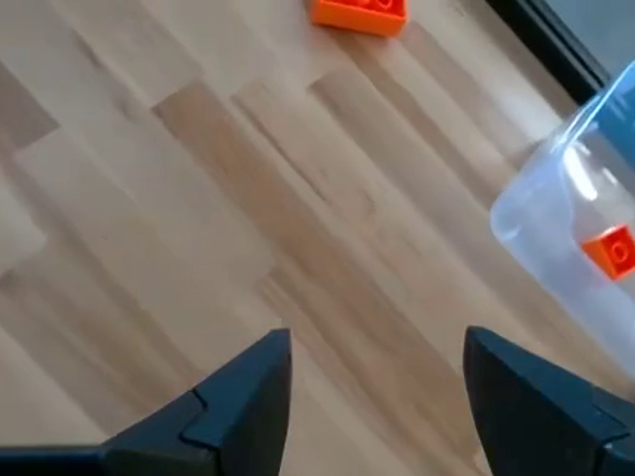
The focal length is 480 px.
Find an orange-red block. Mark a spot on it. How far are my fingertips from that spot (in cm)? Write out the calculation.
Where the fingertips would meet: pixel (383, 348), depth ≈ 10.9 cm
Orange-red block: pixel (616, 252), depth ≈ 33.8 cm
Ahead = object depth - fingertip depth = 33.8 - 10.9 = 22.9 cm
Right of the fingertips ≈ 18.8 cm
Down from the fingertips ≈ -2.8 cm
Straight-line distance = sqrt(ahead^2 + right^2 + down^2) = sqrt(22.9^2 + 18.8^2 + (-2.8)^2) = 29.8 cm
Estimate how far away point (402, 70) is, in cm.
34.4
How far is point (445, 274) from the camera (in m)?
0.316
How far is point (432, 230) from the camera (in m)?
0.321
